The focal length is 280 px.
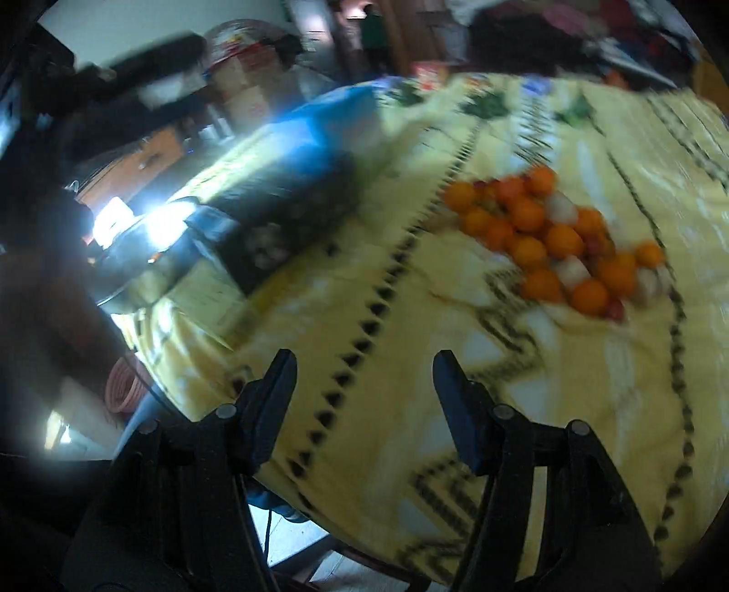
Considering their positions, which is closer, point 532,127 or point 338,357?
point 338,357

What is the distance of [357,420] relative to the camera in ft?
0.632

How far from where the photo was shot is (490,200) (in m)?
0.304

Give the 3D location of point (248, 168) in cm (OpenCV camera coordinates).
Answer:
(-29.9, -32.7, 66.1)

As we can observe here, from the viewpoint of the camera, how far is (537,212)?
0.790 feet

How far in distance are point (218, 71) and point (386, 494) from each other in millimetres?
2183

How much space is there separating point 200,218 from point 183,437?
23.0cm

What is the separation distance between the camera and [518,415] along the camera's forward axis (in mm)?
70

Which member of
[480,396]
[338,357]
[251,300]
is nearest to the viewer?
[480,396]

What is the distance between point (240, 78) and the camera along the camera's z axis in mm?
1298

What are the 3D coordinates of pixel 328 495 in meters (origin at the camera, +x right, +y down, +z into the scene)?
(-0.022, 0.142, 0.155)

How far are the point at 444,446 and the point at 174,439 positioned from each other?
0.152m

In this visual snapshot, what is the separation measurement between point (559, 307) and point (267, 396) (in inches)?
9.39

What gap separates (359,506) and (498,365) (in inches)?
5.56

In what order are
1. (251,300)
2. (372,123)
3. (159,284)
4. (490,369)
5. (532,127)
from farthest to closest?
(532,127) → (372,123) → (159,284) → (251,300) → (490,369)

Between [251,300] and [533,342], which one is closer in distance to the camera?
[533,342]

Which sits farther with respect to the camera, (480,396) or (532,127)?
(532,127)

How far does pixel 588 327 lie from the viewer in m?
0.185

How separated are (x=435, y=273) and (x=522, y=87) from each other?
0.955 meters

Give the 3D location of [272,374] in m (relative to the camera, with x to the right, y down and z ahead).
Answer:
(-0.032, 0.030, 0.095)

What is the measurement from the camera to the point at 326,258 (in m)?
0.323

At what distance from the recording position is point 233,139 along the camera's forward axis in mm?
1461

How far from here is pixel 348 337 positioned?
0.245m
